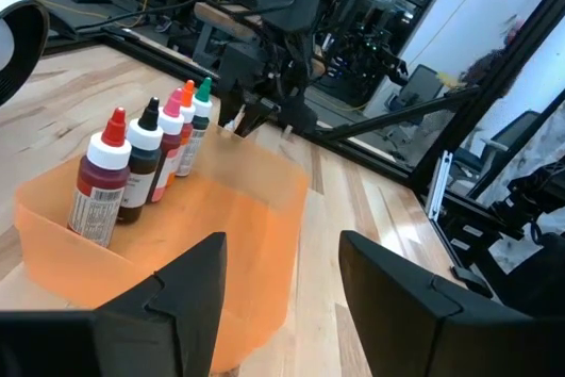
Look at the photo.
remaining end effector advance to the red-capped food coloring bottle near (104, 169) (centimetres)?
~13.0 centimetres
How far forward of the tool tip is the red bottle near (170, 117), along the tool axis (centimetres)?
~21.9 centimetres
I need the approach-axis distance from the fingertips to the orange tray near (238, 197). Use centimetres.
~31.6 centimetres
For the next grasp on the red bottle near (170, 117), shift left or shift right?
left
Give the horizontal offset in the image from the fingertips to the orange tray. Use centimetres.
left by 3.1 centimetres
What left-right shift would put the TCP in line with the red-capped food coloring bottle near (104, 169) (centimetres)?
left by 11.4 centimetres
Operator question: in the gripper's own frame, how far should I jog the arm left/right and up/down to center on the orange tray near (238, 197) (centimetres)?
left by 3.1 centimetres / down by 10.7 centimetres
